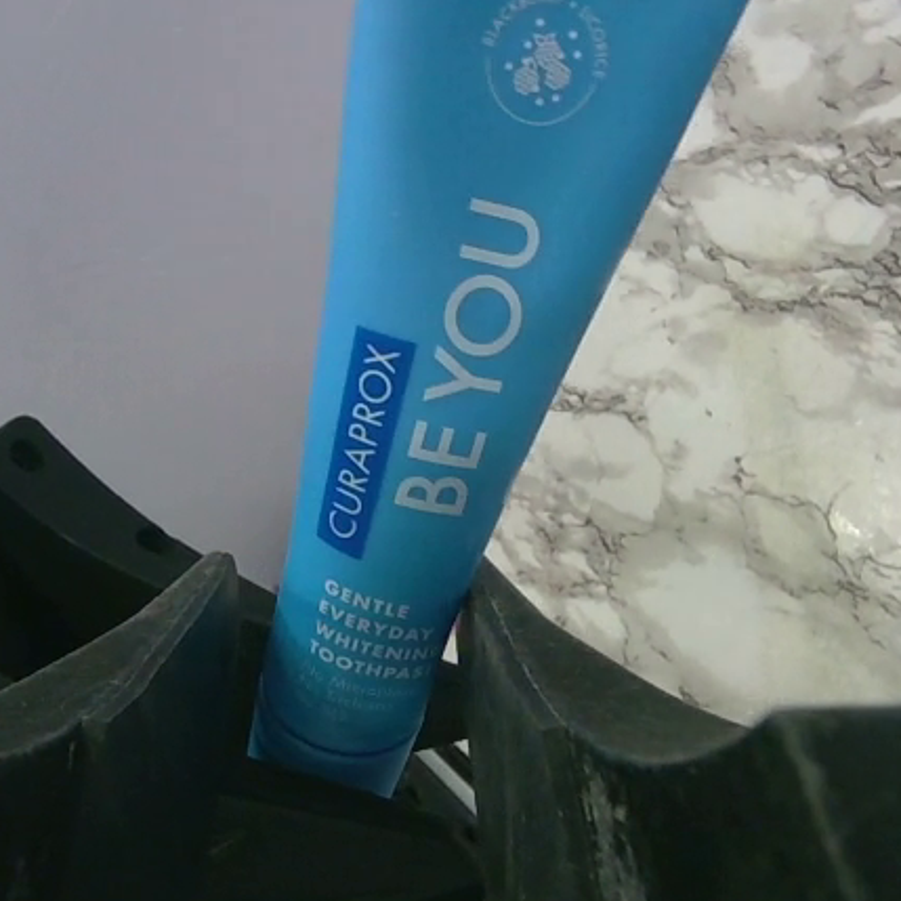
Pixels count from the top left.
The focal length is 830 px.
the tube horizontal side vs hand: Right
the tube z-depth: 3.4 inches
